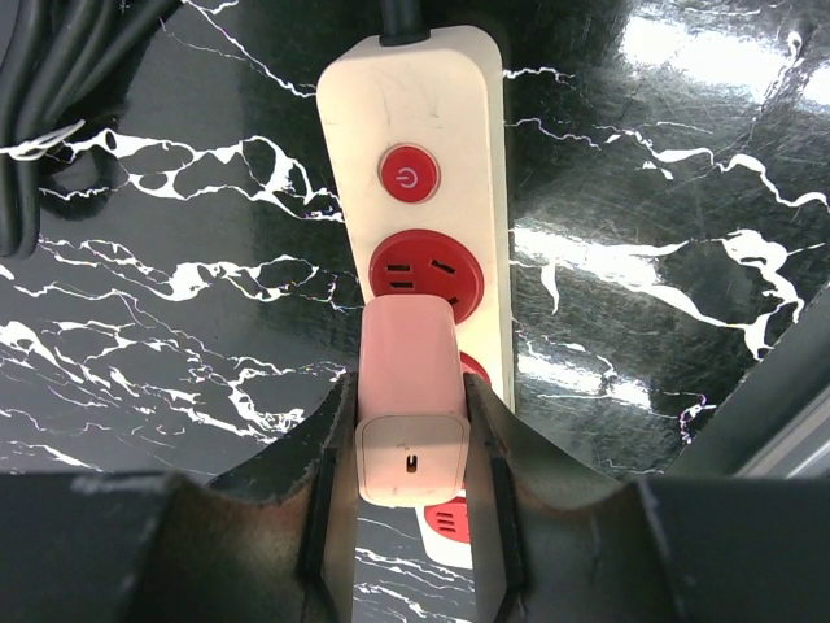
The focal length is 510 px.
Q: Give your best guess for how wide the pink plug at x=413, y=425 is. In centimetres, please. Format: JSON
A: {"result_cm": 2.6}
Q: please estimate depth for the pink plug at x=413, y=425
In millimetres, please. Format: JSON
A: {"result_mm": 123}
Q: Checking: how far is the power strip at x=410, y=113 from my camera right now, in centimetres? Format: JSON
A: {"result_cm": 12.9}
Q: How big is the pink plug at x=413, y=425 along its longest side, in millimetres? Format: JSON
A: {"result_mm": 57}
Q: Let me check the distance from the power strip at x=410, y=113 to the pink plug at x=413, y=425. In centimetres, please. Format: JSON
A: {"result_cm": 7.8}
